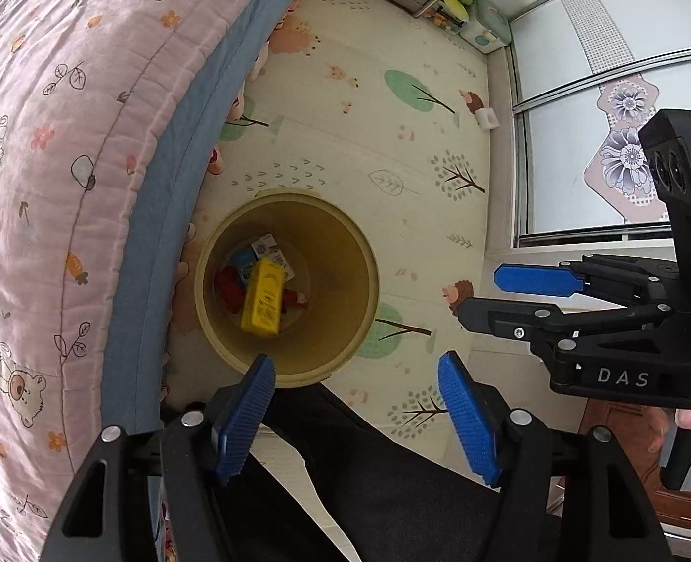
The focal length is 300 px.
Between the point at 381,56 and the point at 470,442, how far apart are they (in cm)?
106.8

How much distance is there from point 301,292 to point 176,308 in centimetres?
29.0

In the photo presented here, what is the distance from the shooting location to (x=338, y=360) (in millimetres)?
470

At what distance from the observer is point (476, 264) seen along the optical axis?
95.4 cm

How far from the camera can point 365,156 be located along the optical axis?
77.7cm

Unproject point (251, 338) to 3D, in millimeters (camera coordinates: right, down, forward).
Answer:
(-196, 118, 605)

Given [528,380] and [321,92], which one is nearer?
[321,92]

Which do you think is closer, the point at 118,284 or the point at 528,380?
the point at 118,284

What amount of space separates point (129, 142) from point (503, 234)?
40.44 inches

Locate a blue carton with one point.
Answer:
(244, 267)

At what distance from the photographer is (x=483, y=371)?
0.985 meters

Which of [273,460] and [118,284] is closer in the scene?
[118,284]

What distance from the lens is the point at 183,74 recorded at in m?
0.169

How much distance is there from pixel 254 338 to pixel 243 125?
500mm

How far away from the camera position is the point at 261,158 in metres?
0.665

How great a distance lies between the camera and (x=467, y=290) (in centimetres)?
93.8

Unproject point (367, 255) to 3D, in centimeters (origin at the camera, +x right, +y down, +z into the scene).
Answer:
(3.4, -4.1, 48.4)

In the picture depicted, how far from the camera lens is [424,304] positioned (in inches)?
34.02
